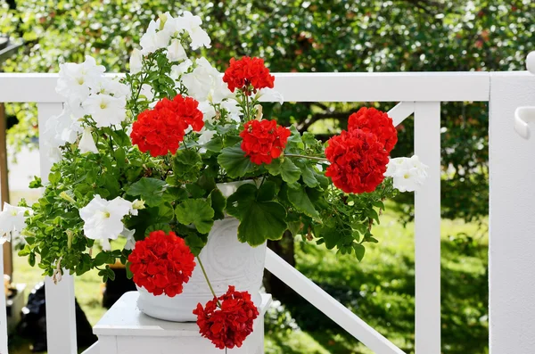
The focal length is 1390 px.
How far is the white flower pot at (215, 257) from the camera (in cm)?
189.6
